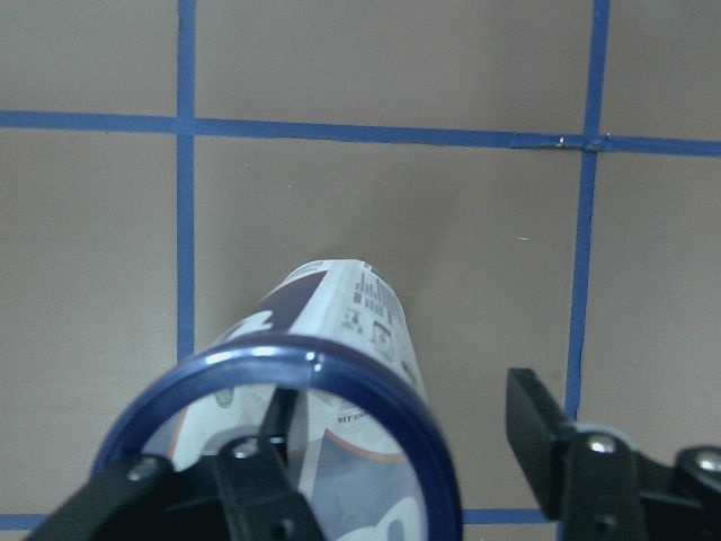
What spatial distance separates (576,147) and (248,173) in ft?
0.65

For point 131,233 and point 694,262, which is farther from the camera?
point 694,262

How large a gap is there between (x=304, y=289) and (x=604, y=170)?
21.9cm

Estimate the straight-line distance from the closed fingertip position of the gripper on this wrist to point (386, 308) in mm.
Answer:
67

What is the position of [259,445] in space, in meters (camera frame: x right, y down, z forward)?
(-0.023, 0.037, 0.111)

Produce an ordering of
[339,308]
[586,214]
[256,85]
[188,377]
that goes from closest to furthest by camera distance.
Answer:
[188,377], [339,308], [256,85], [586,214]

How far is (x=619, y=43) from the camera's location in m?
0.32

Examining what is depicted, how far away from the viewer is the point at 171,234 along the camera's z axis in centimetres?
30.7

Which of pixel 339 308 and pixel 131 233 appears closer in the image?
pixel 339 308

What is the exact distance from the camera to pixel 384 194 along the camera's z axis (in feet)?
1.03

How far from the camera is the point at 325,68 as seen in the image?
30.7 cm

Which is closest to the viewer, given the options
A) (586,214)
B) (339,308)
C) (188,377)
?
(188,377)

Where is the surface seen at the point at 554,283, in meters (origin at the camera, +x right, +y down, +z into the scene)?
(0.115, 0.009, 0.328)

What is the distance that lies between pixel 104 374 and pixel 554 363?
274 millimetres

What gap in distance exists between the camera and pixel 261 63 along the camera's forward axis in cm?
30.4

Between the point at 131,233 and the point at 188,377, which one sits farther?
the point at 131,233

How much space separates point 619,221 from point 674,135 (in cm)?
6.3

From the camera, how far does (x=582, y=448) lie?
0.11 metres

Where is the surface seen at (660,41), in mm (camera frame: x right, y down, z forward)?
(178, -139, 321)

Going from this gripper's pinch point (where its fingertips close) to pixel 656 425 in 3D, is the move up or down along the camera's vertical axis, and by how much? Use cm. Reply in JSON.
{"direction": "down", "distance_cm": 6.3}

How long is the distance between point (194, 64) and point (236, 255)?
0.11 metres

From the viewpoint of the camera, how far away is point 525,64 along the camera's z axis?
1.036ft

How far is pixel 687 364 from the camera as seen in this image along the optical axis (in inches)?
13.37

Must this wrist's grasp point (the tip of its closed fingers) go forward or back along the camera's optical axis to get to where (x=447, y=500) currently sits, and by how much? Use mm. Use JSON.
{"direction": "back", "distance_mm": 28}

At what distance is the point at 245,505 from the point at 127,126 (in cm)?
27.3

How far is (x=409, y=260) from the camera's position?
1.049ft

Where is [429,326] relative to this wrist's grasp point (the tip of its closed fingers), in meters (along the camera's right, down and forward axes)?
(0.025, -0.003, 0.165)
